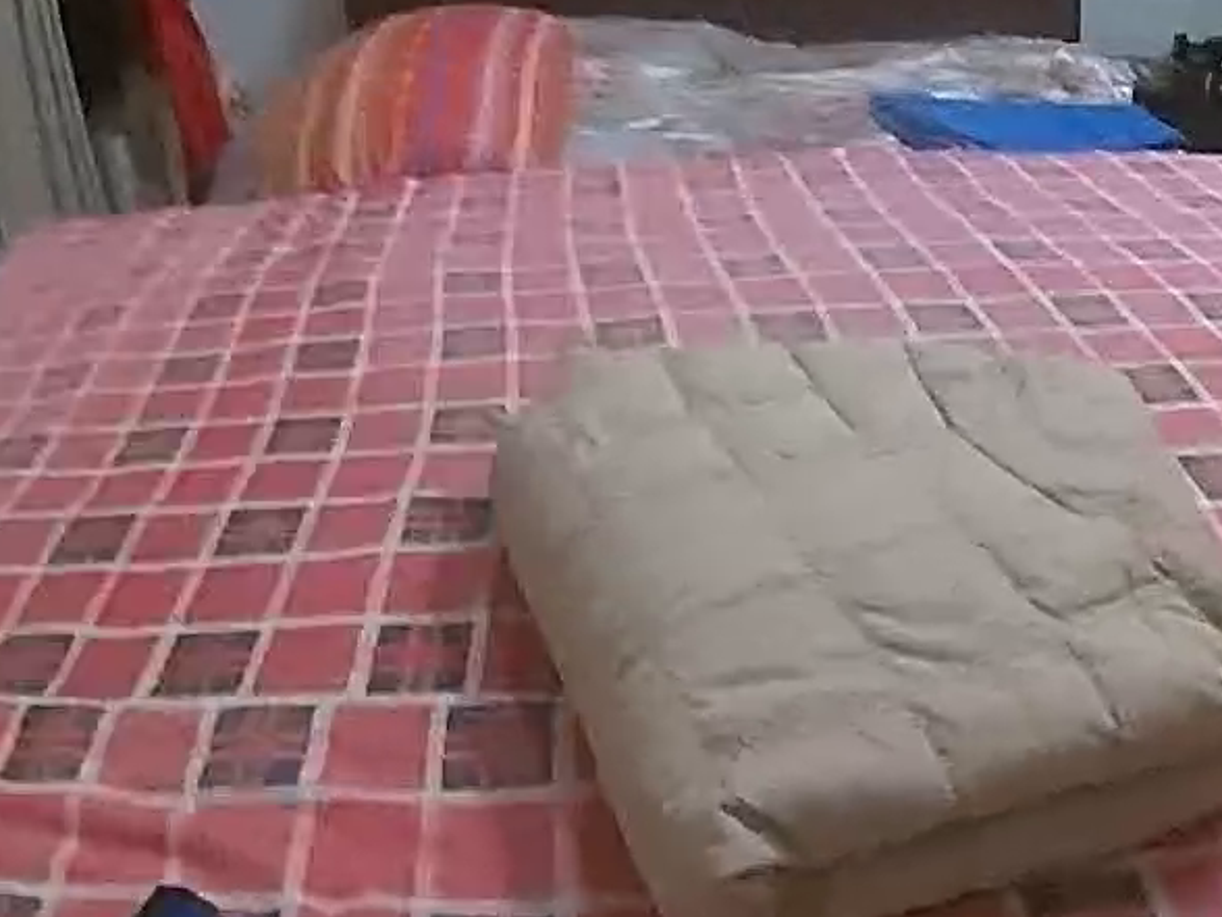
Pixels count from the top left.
I'm about to grab the beige garment at pixel <886, 622>. How wide is it in inches? Number only.
=> 8.9
How much is the distance from the beige garment at pixel <886, 622> to the striped pillow at pixel <435, 88> in inches? Number only.
=> 66.2
depth check: the striped pillow vs the beige garment at pixel <886, 622>, which is farther
=> striped pillow
